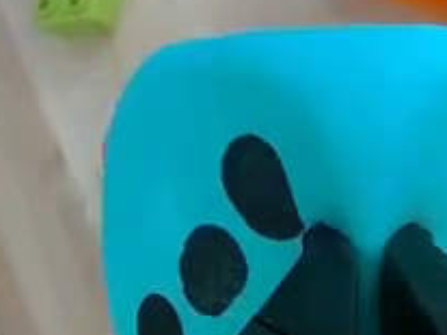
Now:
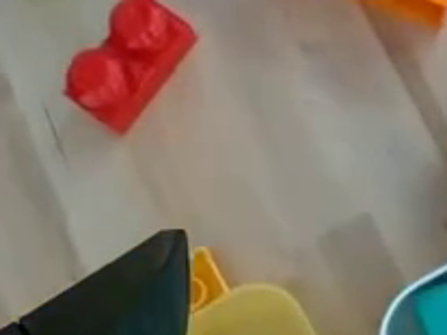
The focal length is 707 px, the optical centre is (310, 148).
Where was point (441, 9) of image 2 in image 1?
out of view
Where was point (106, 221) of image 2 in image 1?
hidden
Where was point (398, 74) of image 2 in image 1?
out of view
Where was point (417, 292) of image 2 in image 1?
out of view
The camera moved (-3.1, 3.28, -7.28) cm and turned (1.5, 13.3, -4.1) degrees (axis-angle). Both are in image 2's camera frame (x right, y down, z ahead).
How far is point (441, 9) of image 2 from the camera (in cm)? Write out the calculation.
Match in image 1: out of view, so can't triangulate
Estimated depth ~ 32.4 cm
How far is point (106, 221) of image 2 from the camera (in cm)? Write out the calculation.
Match in image 1: hidden, so can't triangulate
Estimated depth ~ 34.5 cm
